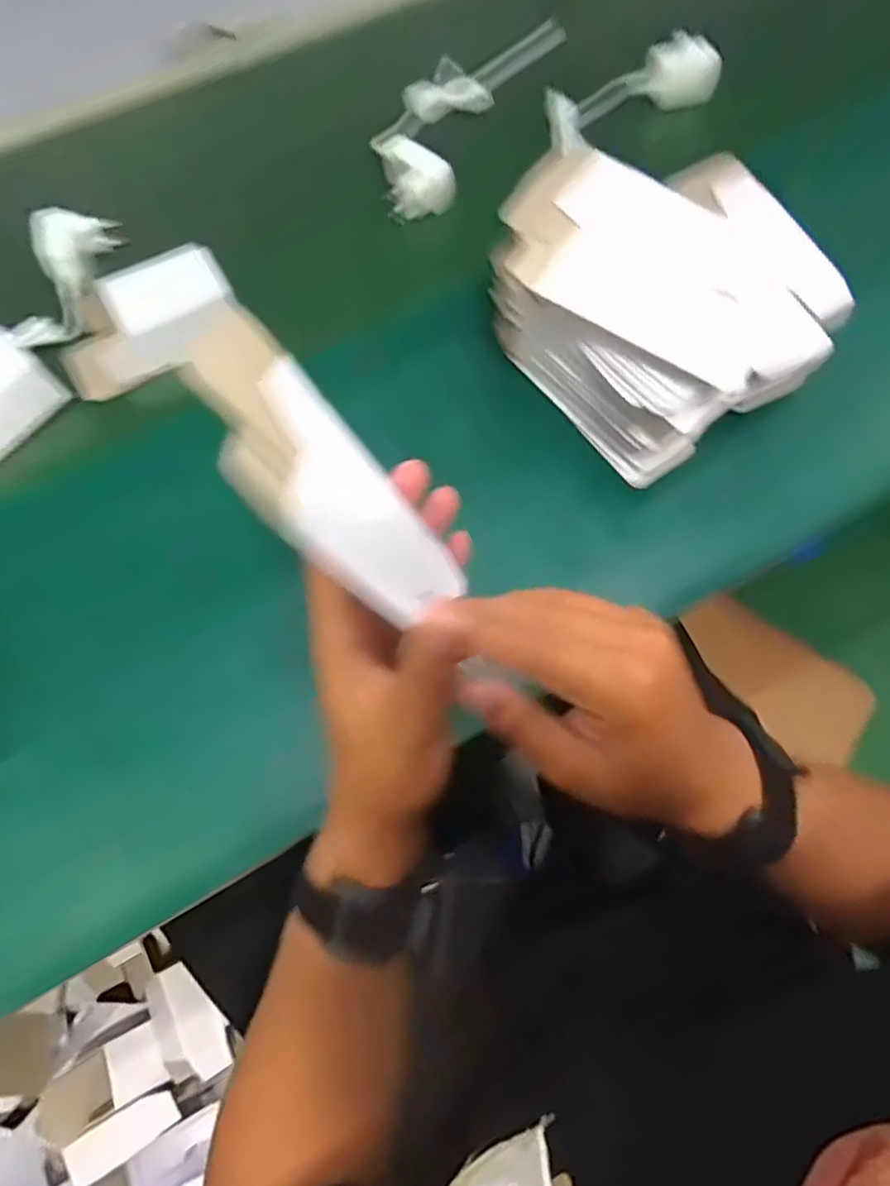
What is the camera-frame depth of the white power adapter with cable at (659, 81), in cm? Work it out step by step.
Edges: (547, 120), (721, 56)
Actual size parallel to the image plane ≈ 18.2 cm
Size in pixels = √((721 − 547)² + (120 − 56)²) = 185 px
Focal length ≈ 660 px
Distance from the camera = focal length × actual size / size in pixels = 660 × 18.2 / 185 = 64.9 cm
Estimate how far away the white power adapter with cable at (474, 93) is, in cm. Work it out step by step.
Edges: (547, 20), (406, 222)
Actual size parallel to the image plane ≈ 24.7 cm
Size in pixels = √((547 − 406)² + (222 − 20)²) = 246 px
Distance from the camera = focal length × actual size / size in pixels = 660 × 24.7 / 246 = 66.3 cm
